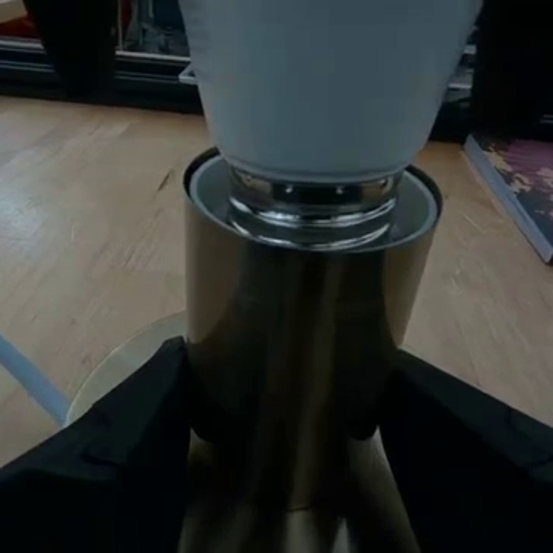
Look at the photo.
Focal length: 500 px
(1) How far is the white lightbulb near column 329, row 69 displaced vertically from the end effector's aim, in the end effector frame?
A: down 58 mm
B: up 58 mm
Solution: B: up 58 mm
(2) Are my finger tips less than 20 mm off from the brass socket near column 307, row 344?
A: No
B: Yes
Solution: A: No
